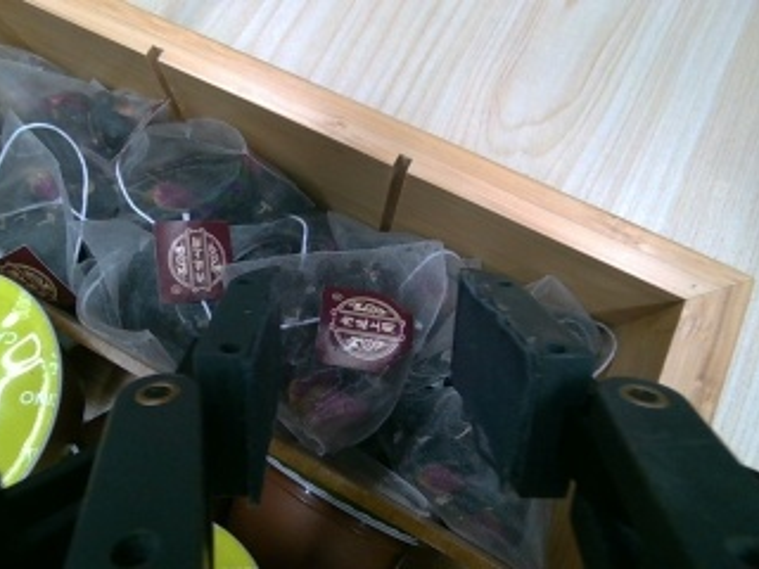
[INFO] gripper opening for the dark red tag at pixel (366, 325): 2.0 centimeters
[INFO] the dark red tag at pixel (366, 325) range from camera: 11.2 centimeters
